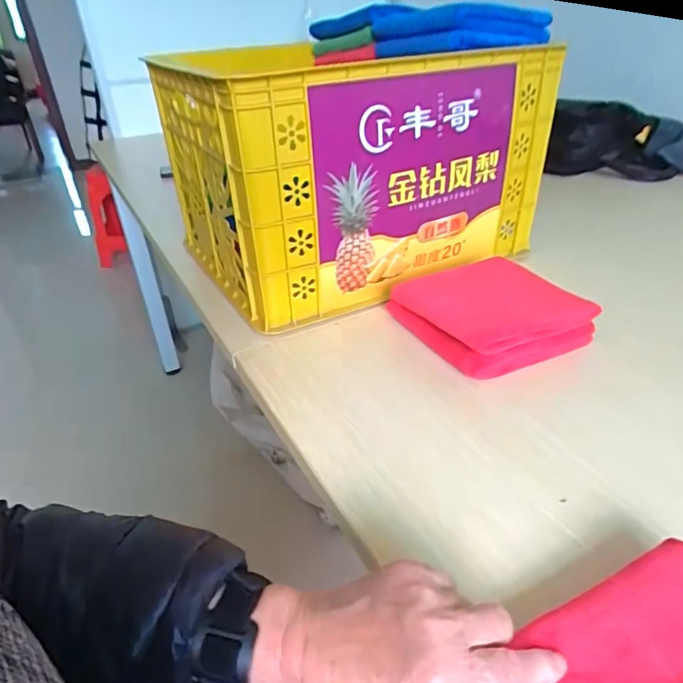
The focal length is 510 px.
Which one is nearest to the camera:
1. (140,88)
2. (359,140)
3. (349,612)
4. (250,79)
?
(349,612)

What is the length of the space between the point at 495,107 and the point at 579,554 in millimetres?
561

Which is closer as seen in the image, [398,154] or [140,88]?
[398,154]

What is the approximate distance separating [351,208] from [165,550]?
443 mm

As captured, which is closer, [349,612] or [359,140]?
[349,612]

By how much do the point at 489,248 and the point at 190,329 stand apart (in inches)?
71.47

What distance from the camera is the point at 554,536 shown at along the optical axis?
37.9 centimetres

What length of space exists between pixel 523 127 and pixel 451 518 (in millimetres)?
583

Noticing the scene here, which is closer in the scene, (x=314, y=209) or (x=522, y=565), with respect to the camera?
(x=522, y=565)

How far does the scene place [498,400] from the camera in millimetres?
512

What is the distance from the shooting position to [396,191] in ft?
2.118

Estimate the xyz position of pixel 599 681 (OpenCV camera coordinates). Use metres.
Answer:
(0.138, 0.182, 0.274)

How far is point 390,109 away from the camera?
592 millimetres

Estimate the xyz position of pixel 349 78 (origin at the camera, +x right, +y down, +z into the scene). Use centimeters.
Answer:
(0.9, -29.9, 58.3)

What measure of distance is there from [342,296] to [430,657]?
485 mm

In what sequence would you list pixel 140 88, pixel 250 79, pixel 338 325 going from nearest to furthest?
pixel 250 79 < pixel 338 325 < pixel 140 88

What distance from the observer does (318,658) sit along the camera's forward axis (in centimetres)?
26.5

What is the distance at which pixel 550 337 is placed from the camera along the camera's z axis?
562 mm

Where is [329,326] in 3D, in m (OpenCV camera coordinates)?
(-0.016, -0.019, 0.662)

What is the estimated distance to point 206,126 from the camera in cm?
64.7

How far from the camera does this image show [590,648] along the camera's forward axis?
287 millimetres

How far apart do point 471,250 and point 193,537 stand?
0.608 m

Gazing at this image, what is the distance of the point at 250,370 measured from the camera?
588mm
